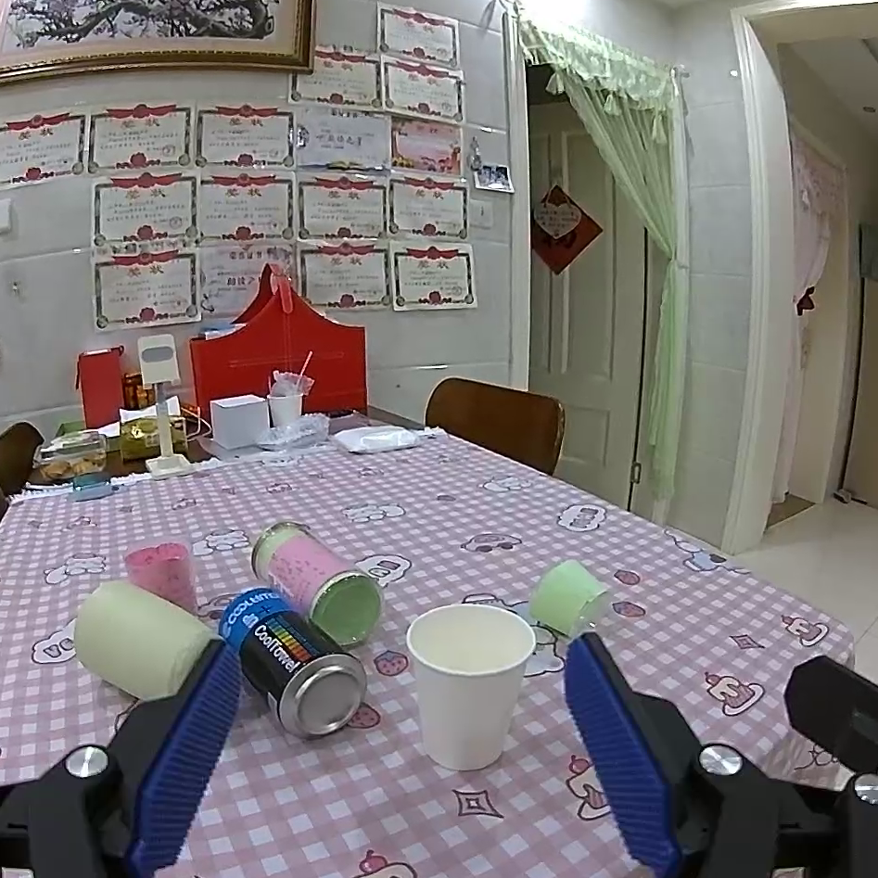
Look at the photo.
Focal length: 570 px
- Hauling the small green cup near (567, 593) over to the pink-green canister, which side of the small green cup near (567, 593) is the trailing side, right or left?
- Right.
- Reading the scene left to right like a line of text, which comes first, the white paper cup near (470, 683) or the pink cup near (161, 575)?
- The pink cup.
- Which way, right or left in the camera's view, would the white paper cup near (470, 683) move if kicked on the side turned away from the pale green roll?
- Left.
- If this photo were rotated 90 degrees clockwise, would the pink cup near (161, 575) end up below or above the pink-green canister?
- Above.
- Told to pick the object farther right in the photo, which should the robot choose: the pale green roll or the small green cup near (567, 593)?
- The small green cup.
